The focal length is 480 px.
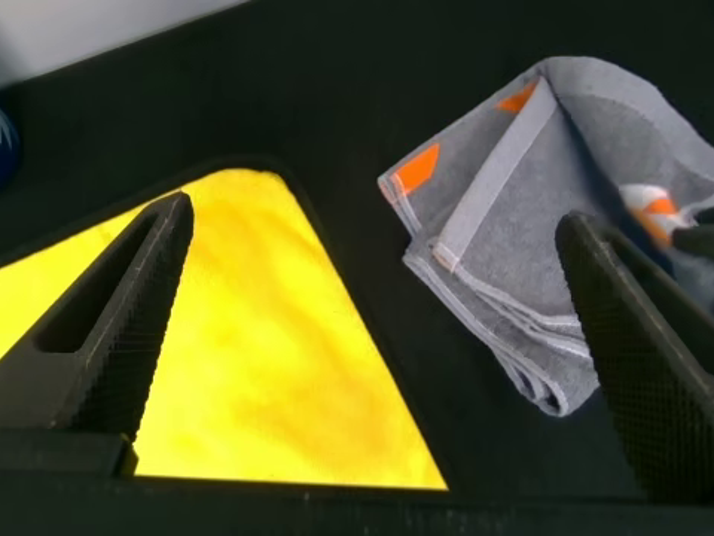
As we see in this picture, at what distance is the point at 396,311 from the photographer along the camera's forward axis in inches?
12.55

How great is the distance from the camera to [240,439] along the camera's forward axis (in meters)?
0.271

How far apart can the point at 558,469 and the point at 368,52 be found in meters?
0.318

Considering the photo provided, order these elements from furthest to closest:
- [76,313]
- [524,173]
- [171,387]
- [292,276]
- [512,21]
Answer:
[512,21], [524,173], [292,276], [171,387], [76,313]

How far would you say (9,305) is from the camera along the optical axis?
260 mm

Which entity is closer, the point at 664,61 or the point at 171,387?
the point at 171,387

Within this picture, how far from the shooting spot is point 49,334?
0.079 meters

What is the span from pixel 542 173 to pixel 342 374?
203mm

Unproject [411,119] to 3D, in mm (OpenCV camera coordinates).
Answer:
(39, -109, 355)

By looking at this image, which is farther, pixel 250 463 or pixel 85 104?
pixel 85 104

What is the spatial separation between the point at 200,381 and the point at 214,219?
0.327ft

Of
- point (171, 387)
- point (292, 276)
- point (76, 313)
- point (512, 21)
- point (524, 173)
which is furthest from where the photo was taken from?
point (512, 21)

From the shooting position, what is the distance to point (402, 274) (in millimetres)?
326

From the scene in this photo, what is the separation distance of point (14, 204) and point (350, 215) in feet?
0.691

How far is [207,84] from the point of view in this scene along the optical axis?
32.7 cm

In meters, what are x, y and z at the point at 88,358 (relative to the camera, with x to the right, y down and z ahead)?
(-0.044, 0.015, 0.075)

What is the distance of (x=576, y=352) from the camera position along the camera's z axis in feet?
1.067

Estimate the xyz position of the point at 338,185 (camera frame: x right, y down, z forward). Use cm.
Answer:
(-1.3, -5.7, 33.0)

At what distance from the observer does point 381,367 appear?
0.301 m

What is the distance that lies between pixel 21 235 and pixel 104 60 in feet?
0.439

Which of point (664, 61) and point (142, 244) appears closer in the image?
point (142, 244)

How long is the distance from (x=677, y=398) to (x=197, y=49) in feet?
1.145

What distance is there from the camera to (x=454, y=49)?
0.380 meters
